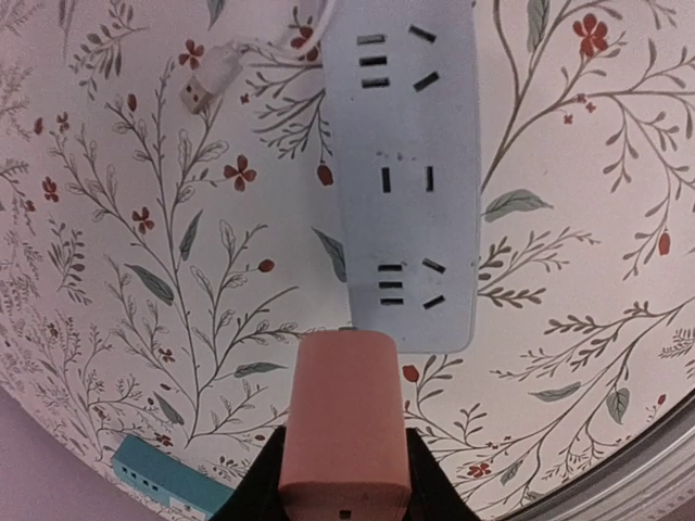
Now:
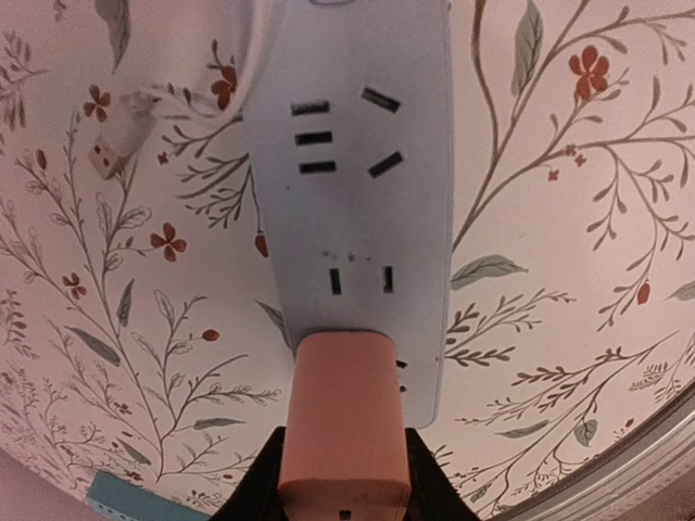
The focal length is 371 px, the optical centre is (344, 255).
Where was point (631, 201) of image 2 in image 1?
[641, 147]
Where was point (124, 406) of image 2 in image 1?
[168, 352]
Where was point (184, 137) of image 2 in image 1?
[264, 81]
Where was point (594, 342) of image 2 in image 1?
[621, 292]
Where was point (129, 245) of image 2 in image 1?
[203, 177]
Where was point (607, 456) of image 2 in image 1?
[639, 441]
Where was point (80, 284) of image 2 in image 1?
[149, 218]
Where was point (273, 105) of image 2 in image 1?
[344, 37]
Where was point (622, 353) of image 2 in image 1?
[650, 309]
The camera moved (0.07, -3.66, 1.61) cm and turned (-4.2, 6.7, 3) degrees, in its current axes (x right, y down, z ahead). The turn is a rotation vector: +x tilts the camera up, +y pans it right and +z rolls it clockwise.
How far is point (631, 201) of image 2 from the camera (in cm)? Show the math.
Same point in image 1: (641, 147)
Lens distortion: too large to triangulate
Estimated depth ≈ 10.0 cm
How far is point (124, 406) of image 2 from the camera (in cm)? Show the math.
Same point in image 1: (168, 352)
Lens distortion: too large to triangulate
Estimated depth ≈ 17.6 cm
